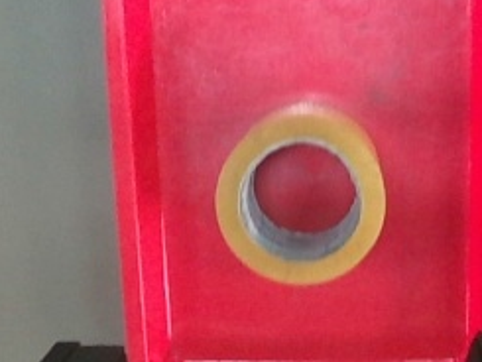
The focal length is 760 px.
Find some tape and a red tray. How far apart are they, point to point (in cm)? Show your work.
Tape: at (286, 256), depth ≈ 50.6 cm
Red tray: at (355, 52), depth ≈ 52.3 cm
Gap across the image ≈ 14.5 cm
Depth gap = 52.3 − 50.6 = 1.7 cm
Distance = √(gap across the image² + depth gap²) = √(14.5² + 1.7²) = 14.6 cm
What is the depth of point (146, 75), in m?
0.520
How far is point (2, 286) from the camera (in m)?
0.559
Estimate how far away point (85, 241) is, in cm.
55.2
